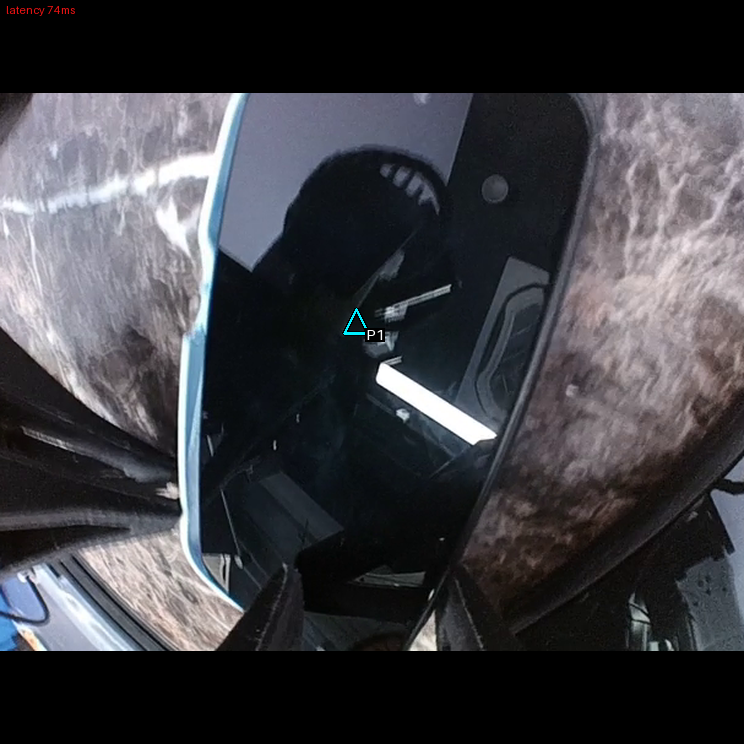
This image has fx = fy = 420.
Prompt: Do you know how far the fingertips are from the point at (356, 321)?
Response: It's 6.3 cm.

